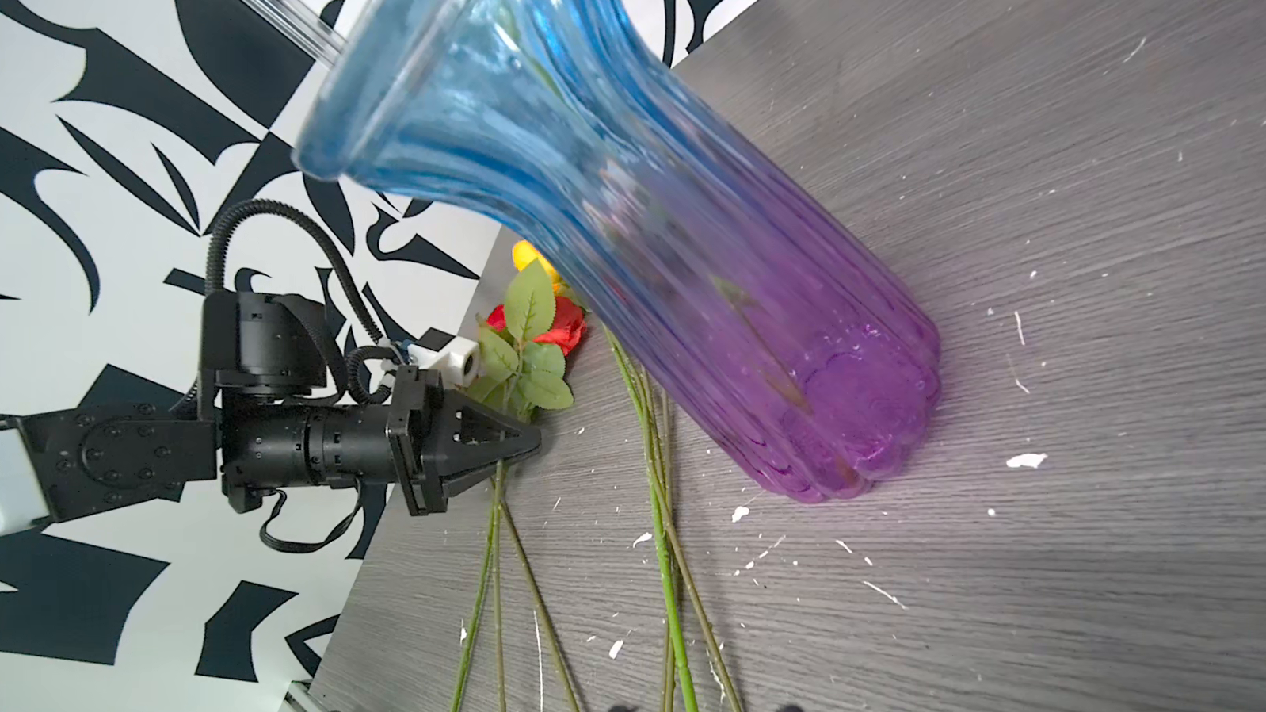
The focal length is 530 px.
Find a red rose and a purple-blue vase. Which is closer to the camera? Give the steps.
Red rose: at (569, 327), depth: about 48.6 cm
Purple-blue vase: at (500, 101), depth: about 12.0 cm
Comparison: 12.0 < 48.6
Answer: purple-blue vase
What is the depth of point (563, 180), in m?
0.140
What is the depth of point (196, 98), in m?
0.648
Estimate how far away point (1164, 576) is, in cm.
16.4
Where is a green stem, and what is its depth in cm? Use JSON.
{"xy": [543, 610], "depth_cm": 36.9}
